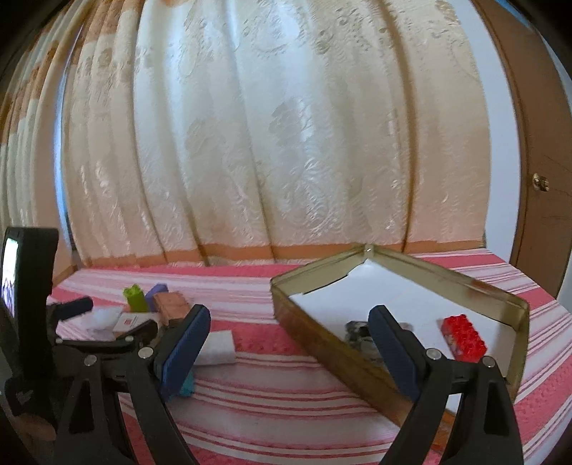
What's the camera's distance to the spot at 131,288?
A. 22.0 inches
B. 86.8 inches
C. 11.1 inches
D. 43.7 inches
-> C.
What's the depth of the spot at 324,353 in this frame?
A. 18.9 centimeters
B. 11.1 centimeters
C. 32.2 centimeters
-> A.
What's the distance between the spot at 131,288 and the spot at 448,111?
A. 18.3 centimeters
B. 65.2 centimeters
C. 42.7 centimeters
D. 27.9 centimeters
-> B.
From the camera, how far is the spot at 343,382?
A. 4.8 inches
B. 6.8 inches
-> B.
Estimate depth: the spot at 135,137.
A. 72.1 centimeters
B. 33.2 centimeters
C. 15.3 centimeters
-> B.
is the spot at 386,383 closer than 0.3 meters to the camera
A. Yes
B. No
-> A.
